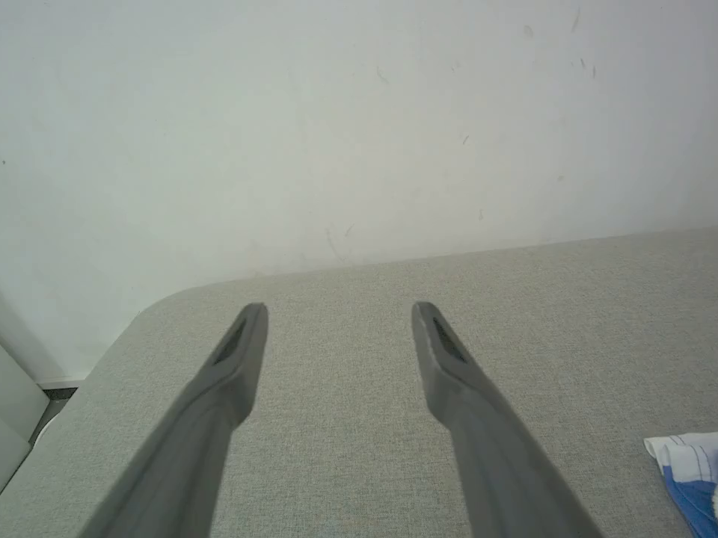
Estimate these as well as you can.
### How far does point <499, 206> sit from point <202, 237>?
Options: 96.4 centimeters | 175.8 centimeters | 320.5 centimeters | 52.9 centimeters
52.9 centimeters

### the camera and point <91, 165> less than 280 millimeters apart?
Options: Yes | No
No

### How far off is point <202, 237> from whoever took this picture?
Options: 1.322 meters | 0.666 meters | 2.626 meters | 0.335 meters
0.666 meters

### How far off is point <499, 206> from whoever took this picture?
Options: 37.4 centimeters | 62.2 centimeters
62.2 centimeters

